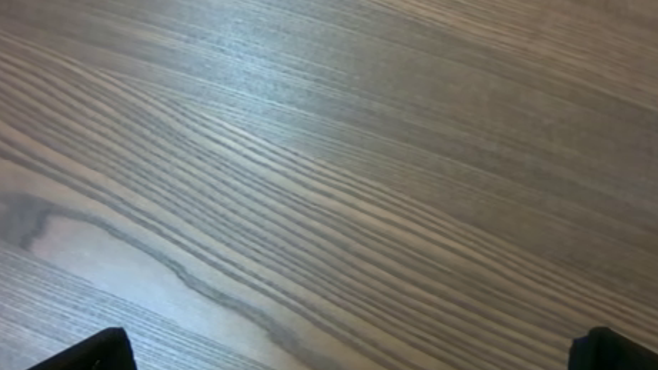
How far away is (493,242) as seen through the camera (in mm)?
313

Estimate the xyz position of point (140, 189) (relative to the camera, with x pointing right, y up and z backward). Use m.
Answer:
(-0.141, -0.003, -0.359)

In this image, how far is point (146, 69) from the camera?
14.31 inches

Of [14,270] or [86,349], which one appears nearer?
[86,349]

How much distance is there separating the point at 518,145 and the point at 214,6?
24.7cm

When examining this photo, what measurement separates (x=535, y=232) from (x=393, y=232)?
0.322ft

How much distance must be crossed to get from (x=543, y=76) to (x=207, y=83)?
0.243 meters

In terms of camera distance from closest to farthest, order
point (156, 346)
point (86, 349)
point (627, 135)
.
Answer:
point (86, 349) → point (627, 135) → point (156, 346)

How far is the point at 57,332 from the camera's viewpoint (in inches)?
14.31

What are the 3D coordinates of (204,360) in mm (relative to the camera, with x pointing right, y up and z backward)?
(-90, -128, -343)

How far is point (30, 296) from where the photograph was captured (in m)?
0.369

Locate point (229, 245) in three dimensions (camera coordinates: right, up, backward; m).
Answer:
(-0.072, -0.044, -0.345)

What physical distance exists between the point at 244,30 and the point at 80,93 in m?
0.138

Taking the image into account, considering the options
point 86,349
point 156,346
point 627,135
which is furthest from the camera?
point 156,346

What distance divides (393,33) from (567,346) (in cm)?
24.9

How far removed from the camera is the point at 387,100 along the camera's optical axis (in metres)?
0.331

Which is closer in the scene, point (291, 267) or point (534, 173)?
point (534, 173)

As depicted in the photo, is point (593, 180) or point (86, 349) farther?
point (593, 180)

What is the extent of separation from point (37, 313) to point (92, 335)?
0.156 ft

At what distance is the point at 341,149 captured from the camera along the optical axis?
13.16 inches

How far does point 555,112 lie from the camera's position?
311 mm

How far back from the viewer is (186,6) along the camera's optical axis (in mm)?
361

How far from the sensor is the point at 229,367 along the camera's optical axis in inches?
13.36
